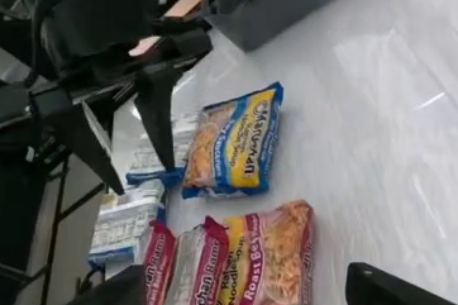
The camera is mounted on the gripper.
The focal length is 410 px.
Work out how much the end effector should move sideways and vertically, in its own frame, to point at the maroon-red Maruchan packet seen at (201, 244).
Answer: Left: 1.4 cm, then down: 10.5 cm
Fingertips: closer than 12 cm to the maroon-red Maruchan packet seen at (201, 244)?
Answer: No
